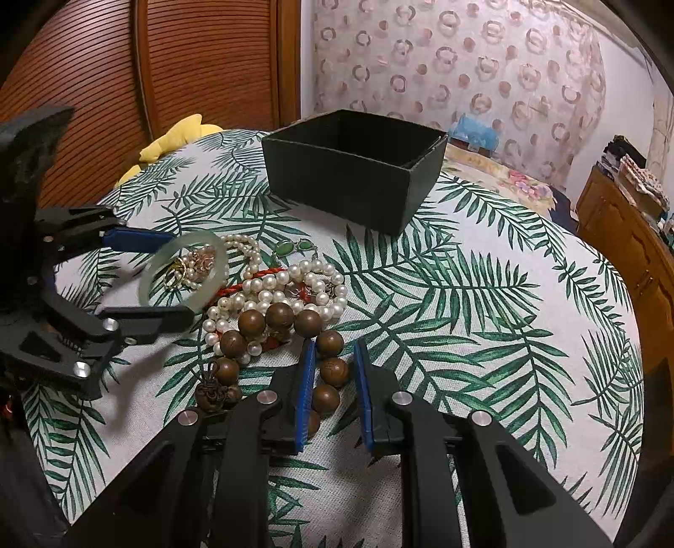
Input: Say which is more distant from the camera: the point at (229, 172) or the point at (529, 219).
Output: point at (229, 172)
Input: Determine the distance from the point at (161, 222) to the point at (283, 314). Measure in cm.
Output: 18.6
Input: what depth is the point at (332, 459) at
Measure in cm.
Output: 9.6
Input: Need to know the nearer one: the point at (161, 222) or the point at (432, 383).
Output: point at (432, 383)
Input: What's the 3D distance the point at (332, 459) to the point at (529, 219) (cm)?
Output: 28.5
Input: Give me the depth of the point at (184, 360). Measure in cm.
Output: 12.4
